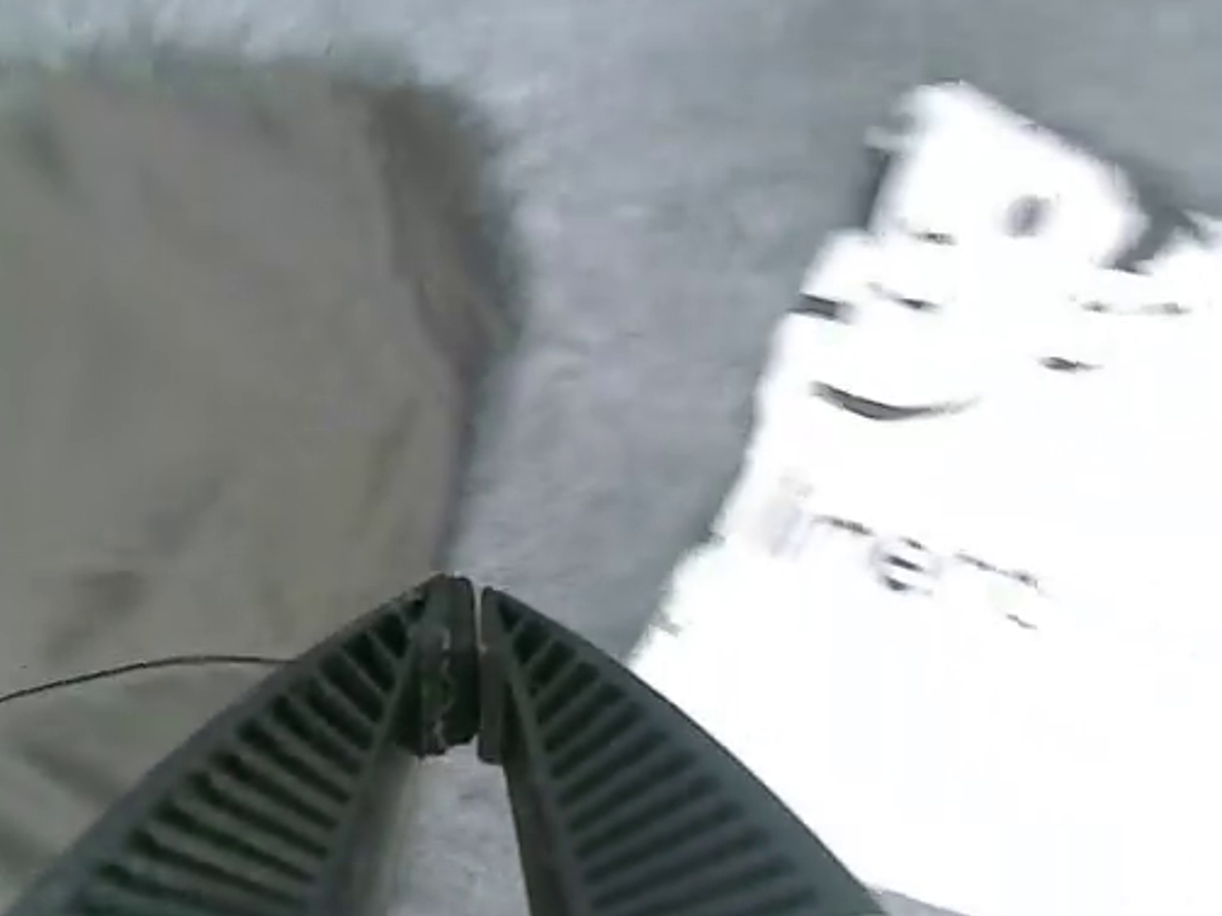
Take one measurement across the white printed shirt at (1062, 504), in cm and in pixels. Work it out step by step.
Physical size ≈ 16.4 cm
Edges: (893, 891), (1190, 215)
Size in pixels = sqrt((1190 - 893)^2 + (891 - 215)^2) = 738 px
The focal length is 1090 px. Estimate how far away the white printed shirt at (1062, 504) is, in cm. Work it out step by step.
Depth = focal length * physical size / size in pixels = 1090 * 16.4 / 738 = 24.2 cm
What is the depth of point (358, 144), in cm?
24.1
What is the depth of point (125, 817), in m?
0.091
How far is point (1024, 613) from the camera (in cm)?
24.7
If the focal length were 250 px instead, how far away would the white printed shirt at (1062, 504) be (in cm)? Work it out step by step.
Depth = focal length * physical size / size in pixels = 250 * 16.4 / 738 = 5.6 cm
